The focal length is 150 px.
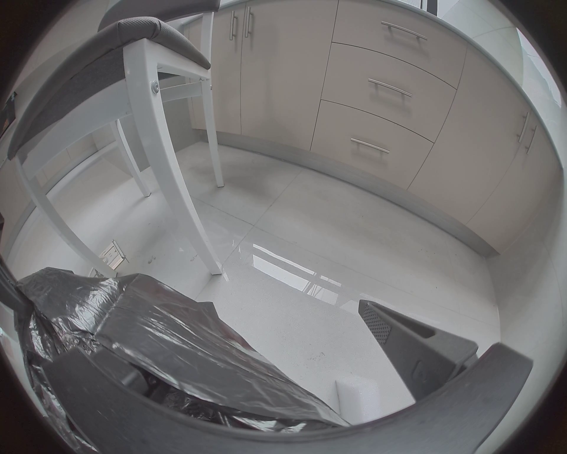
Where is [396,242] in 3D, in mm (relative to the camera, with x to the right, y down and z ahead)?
(410, 54, 478)

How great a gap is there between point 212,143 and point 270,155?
0.404m

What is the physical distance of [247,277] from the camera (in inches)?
13.98

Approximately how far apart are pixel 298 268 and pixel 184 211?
0.292 meters

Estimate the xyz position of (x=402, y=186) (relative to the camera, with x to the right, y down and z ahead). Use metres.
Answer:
(0.496, -0.170, 0.528)

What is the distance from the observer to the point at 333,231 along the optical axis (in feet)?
1.578

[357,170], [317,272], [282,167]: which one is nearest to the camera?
[317,272]

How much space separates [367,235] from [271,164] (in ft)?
1.822

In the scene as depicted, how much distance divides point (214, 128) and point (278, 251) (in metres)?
0.429

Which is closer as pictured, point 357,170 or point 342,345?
point 342,345

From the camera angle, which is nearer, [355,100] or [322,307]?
[322,307]

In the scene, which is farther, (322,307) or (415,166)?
(415,166)

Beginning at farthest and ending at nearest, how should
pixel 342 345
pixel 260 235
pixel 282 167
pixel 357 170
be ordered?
pixel 282 167 → pixel 357 170 → pixel 260 235 → pixel 342 345

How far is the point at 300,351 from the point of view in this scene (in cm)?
25.8

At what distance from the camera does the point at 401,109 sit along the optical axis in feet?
1.153

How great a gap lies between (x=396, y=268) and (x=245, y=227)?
0.493 m

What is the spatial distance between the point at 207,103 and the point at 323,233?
53.1 centimetres

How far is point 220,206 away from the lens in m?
0.505

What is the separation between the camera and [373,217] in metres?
0.554

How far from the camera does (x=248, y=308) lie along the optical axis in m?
0.308

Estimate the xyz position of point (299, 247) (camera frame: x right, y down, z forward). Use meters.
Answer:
(0.044, 0.055, 0.429)

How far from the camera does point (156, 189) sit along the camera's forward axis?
533 millimetres

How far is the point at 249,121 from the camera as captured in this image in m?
0.636
